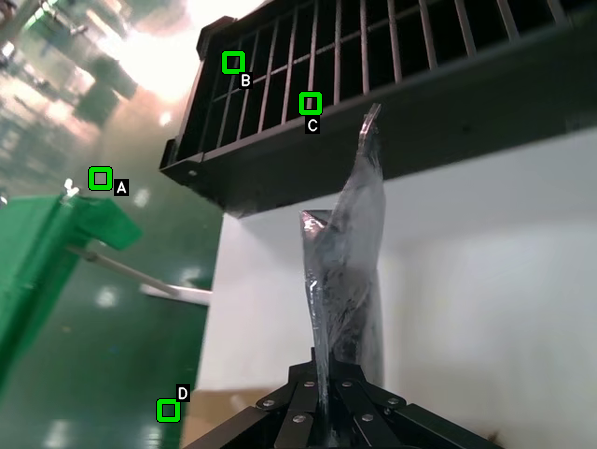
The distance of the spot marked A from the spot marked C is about 2.721 m.
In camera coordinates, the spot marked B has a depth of 0.666 m.
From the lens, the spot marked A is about 2.741 m away.
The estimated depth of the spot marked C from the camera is 0.476 m.
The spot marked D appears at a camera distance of 1.456 m.
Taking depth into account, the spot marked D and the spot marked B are 1.366 m apart.
